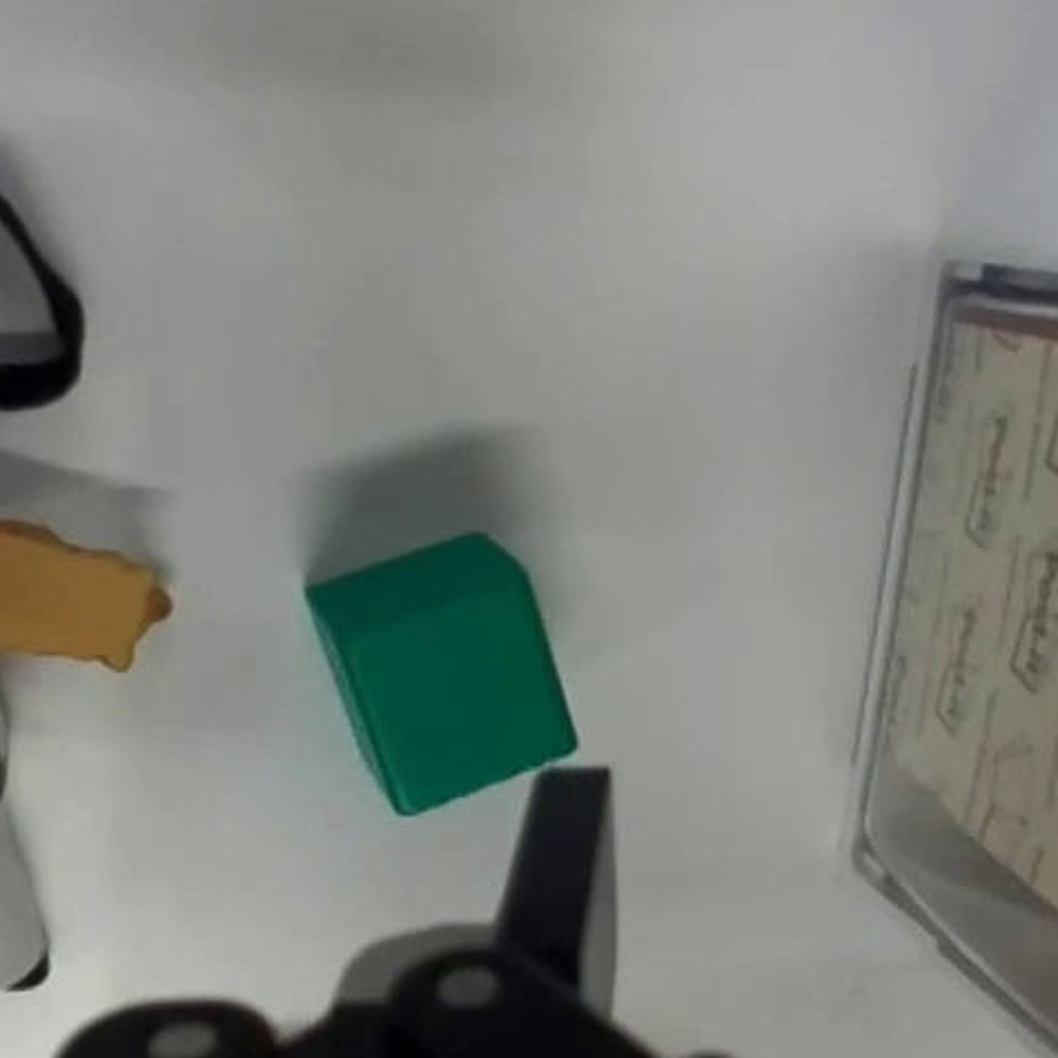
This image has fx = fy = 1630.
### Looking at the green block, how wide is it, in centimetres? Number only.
3.0

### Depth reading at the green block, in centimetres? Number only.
23.8

